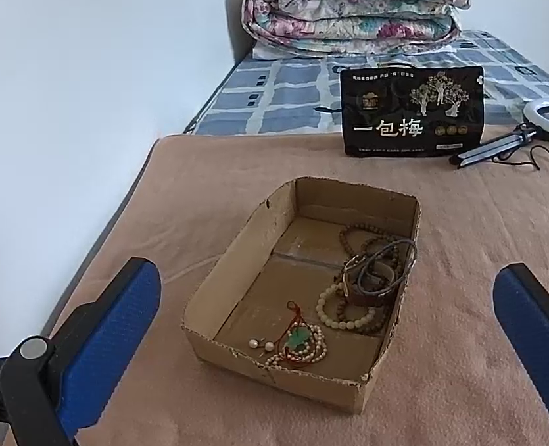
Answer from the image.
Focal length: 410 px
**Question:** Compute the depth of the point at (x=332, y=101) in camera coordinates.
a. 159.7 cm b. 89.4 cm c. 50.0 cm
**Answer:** b

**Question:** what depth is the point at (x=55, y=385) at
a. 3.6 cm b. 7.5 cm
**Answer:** b

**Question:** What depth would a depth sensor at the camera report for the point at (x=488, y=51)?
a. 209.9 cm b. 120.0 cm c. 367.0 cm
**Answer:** b

